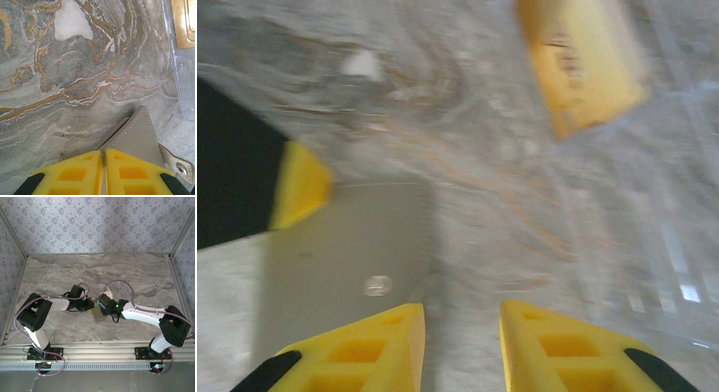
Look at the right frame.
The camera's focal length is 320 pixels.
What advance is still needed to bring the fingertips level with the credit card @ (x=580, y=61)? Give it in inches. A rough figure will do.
3 inches
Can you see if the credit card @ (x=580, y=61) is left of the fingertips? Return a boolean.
false
